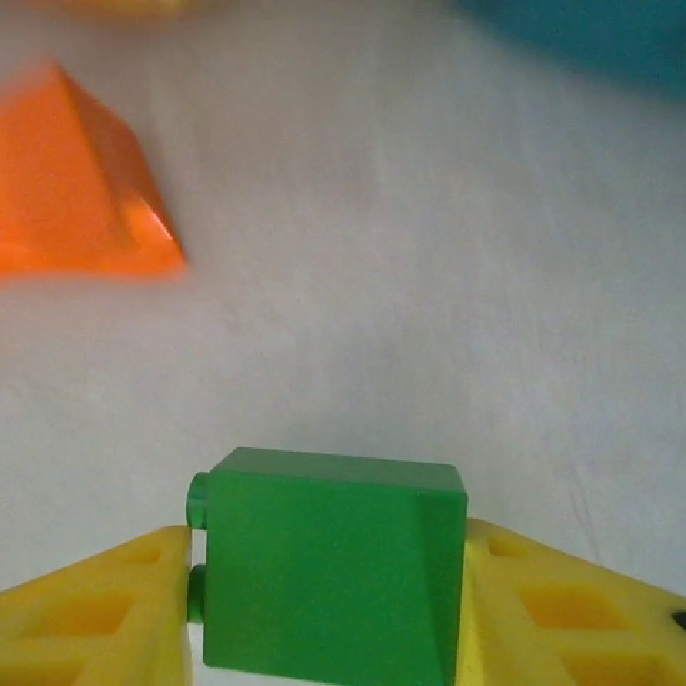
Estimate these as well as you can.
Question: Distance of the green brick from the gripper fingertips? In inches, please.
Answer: 0.5 inches

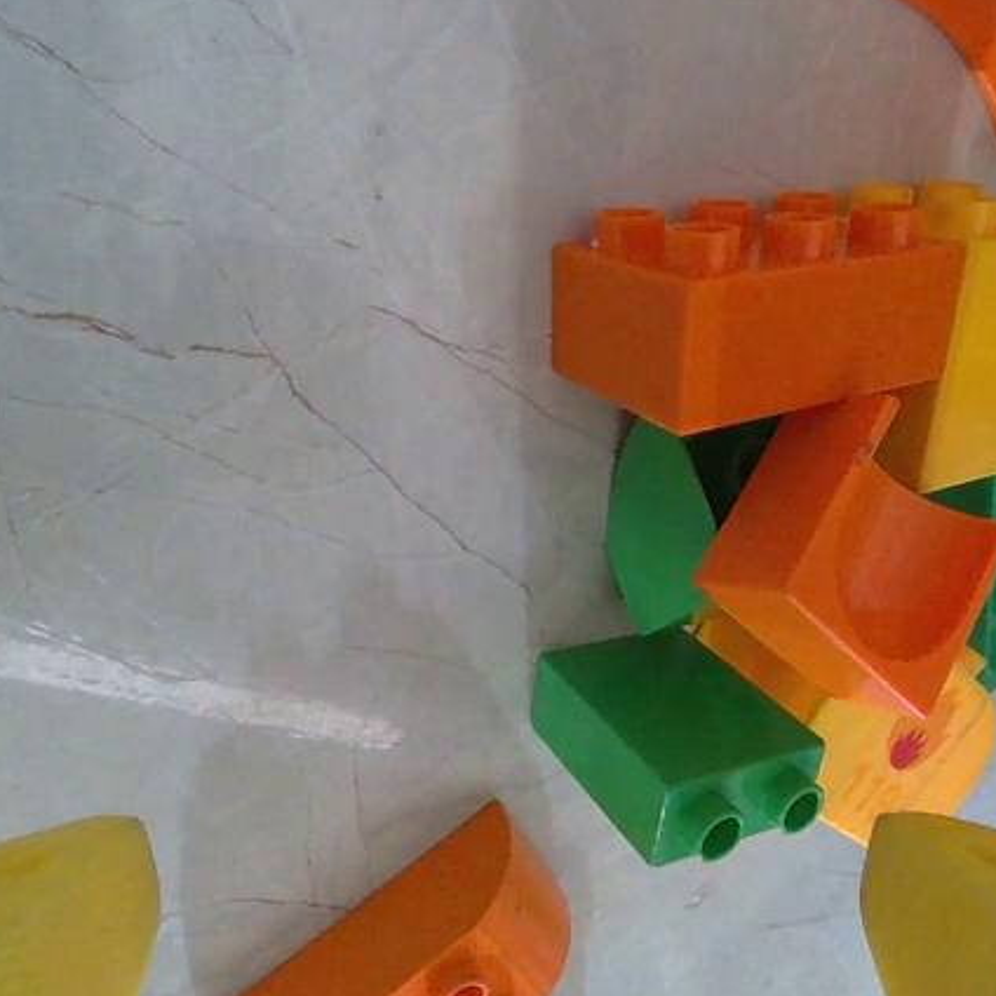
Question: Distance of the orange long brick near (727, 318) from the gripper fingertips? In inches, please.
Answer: 2.6 inches

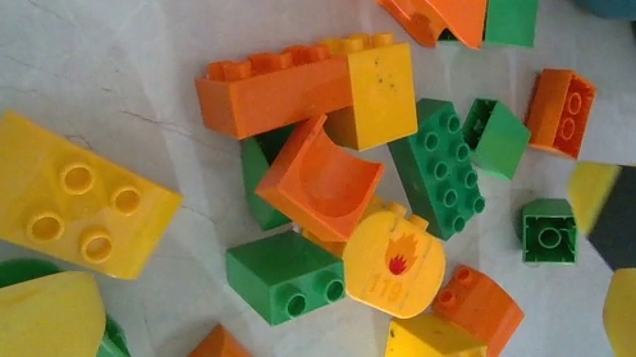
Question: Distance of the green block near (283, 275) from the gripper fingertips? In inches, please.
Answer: 3.6 inches

